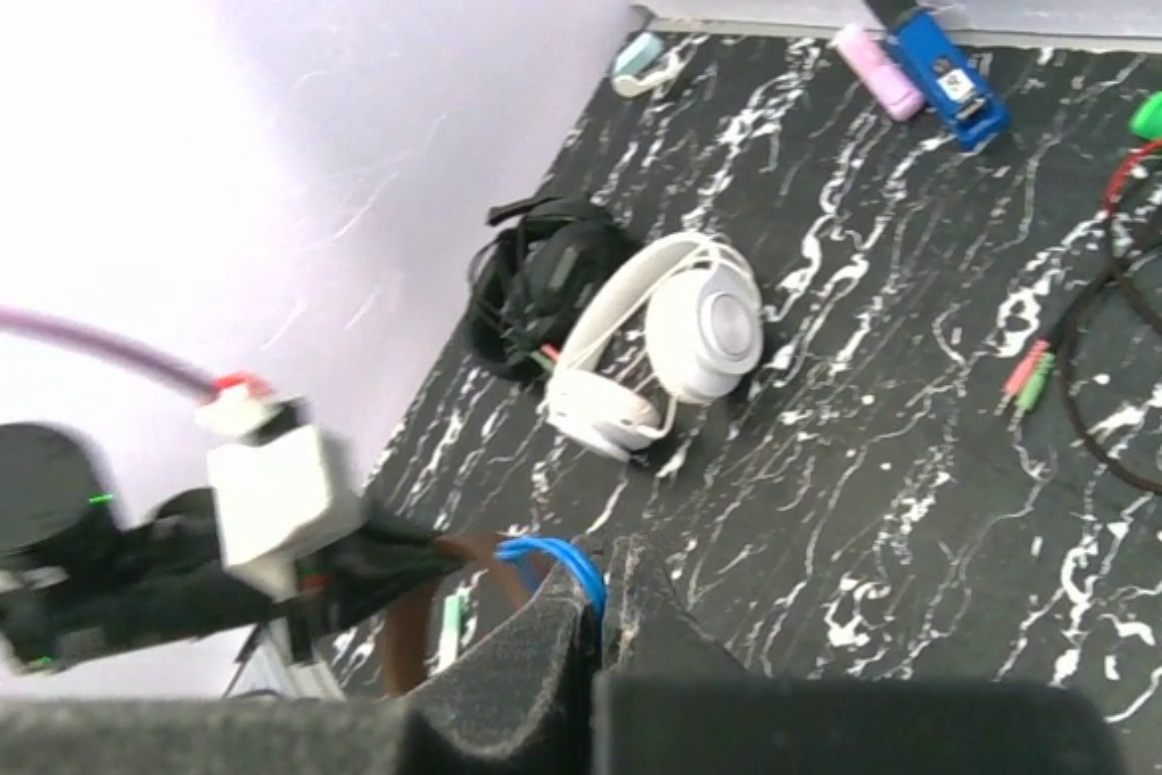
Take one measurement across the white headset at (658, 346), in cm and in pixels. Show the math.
Physical size ≈ 17.3 cm
Edge pixels: (569, 436), (744, 261)
Apparent size = √((744 − 569)² + (436 − 261)²) = 247 px
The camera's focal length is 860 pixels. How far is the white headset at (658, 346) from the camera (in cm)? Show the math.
Distance = focal length × physical size / apparent size = 860 × 17.3 / 247 = 60.2 cm
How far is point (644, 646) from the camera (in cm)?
9.1
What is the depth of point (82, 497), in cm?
32.4
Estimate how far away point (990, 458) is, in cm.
47.6
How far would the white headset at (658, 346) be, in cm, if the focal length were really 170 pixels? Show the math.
Distance = focal length × physical size / apparent size = 170 × 17.3 / 247 = 11.9 cm
